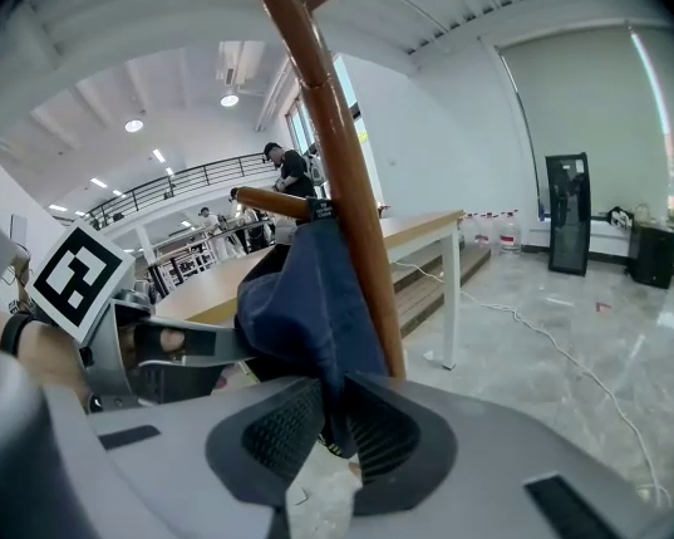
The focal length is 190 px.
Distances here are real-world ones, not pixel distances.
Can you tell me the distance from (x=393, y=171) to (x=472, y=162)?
1.33 m

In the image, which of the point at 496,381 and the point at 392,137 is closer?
the point at 496,381

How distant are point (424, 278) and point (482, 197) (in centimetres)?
149.2

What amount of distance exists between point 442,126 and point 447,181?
77.0 cm

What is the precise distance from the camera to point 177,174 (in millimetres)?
4894

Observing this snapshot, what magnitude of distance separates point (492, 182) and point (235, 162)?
7312 millimetres

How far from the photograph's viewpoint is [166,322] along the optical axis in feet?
0.34

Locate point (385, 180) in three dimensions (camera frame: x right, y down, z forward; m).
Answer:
(0.885, -1.621, 3.251)

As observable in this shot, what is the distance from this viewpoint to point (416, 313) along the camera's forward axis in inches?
50.53

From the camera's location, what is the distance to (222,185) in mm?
5724

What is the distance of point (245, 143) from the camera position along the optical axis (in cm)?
582.0

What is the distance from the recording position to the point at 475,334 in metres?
1.02

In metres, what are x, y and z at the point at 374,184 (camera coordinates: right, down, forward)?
(0.796, -1.812, 3.834)

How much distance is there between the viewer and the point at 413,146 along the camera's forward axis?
8.382ft

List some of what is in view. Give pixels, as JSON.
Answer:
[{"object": "cap", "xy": [303, 295]}, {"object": "pole", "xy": [329, 132]}]

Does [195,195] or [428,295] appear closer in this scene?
[428,295]

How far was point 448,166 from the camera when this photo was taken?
7.442ft

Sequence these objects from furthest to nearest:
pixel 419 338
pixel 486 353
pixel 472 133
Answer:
pixel 472 133 > pixel 419 338 > pixel 486 353
